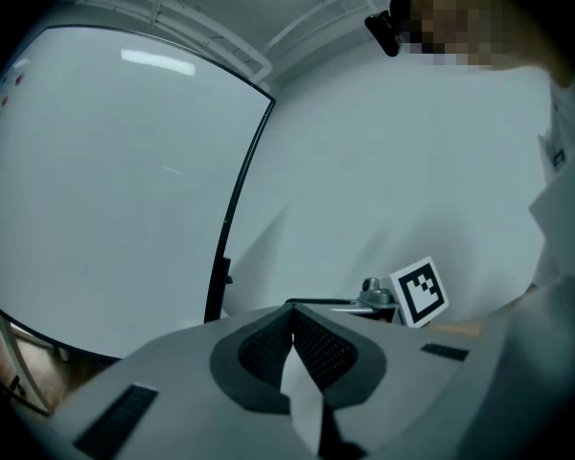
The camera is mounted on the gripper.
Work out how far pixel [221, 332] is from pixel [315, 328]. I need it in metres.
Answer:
About 0.052 m apart.
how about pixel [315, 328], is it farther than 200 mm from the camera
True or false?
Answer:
false
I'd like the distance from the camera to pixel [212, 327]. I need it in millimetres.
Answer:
Somewhere near 65 mm.
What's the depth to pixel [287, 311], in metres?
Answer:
The camera is 0.096 m from pixel [287, 311].
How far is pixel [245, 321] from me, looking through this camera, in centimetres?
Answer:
Approximately 7.5 cm.
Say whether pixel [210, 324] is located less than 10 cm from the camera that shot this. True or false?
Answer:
true
